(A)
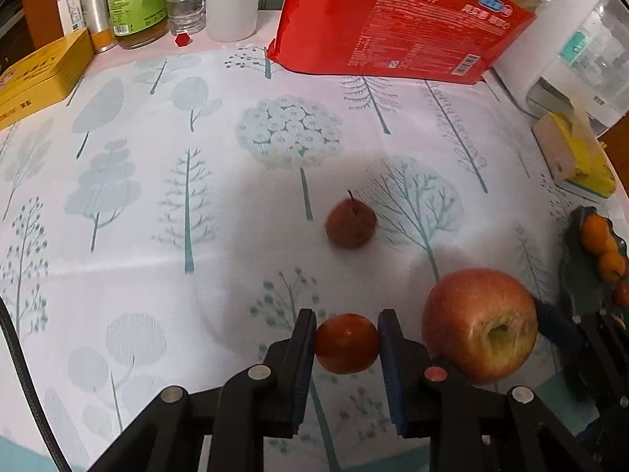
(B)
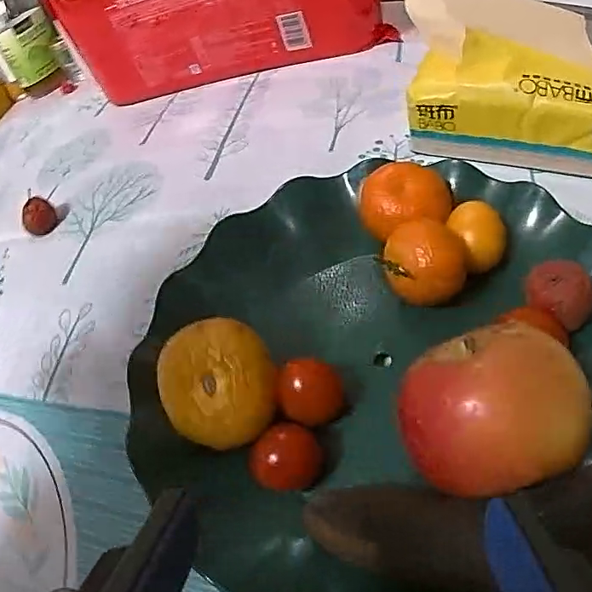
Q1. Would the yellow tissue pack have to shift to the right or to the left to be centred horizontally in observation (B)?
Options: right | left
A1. left

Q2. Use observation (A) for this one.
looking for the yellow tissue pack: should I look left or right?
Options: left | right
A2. right

